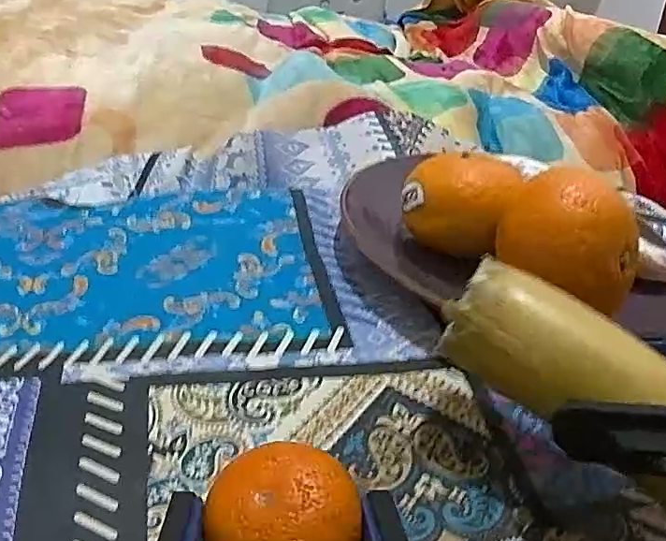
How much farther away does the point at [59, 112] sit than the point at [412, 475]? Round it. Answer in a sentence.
The point at [59, 112] sits 30 cm further back.
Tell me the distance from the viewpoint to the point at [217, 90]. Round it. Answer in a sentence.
That's 54 cm.
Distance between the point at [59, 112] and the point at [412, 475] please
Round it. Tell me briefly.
46 cm or so.
